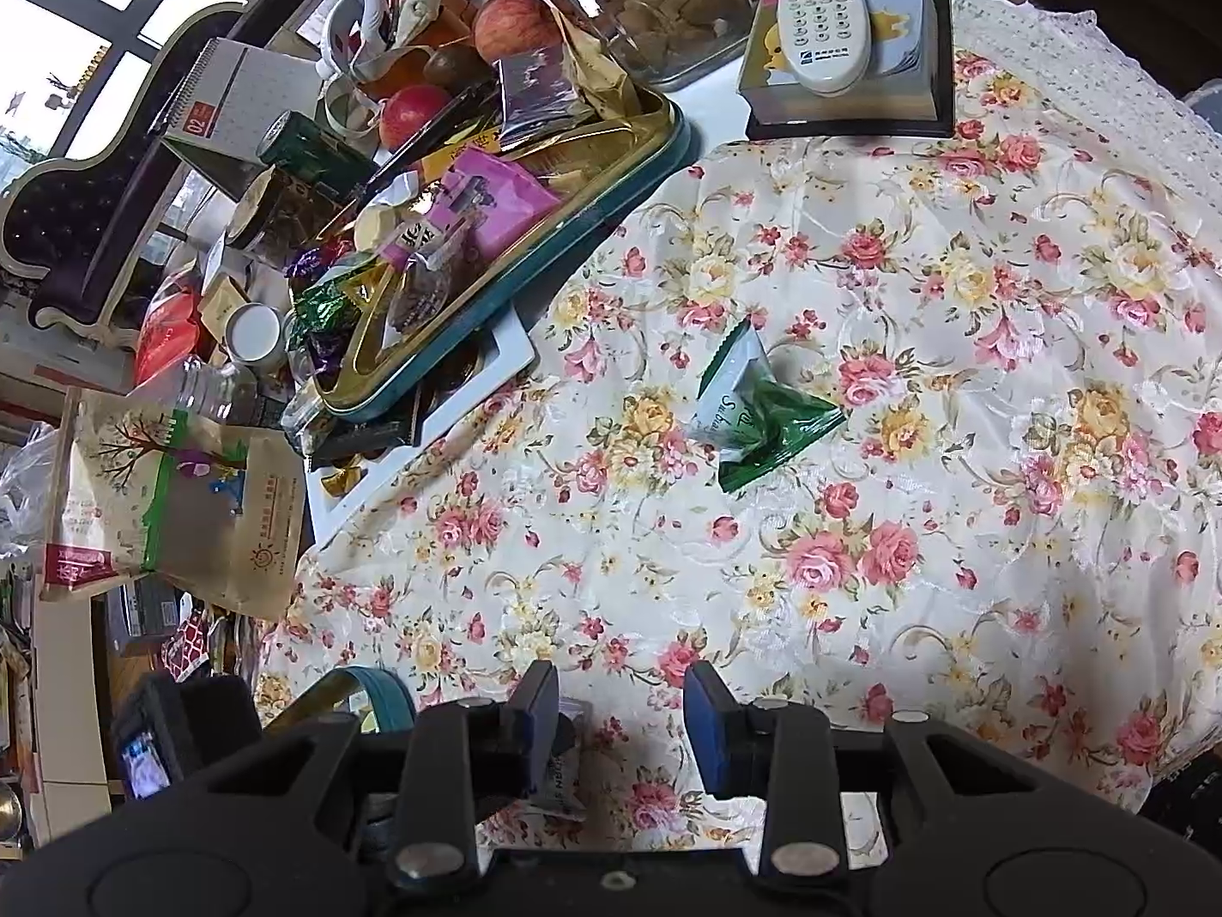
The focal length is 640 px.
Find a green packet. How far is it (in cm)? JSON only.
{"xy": [756, 419], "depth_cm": 27.8}
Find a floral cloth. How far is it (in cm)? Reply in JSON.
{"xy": [1037, 543], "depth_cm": 22.5}
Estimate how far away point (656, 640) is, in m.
0.310
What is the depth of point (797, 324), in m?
0.302
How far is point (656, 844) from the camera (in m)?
0.286
